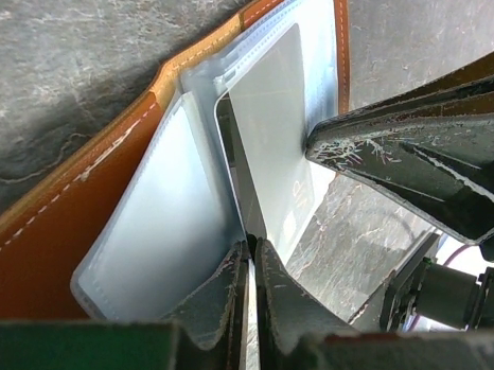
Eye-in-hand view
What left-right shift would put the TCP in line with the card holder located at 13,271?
48 mm left, more or less.

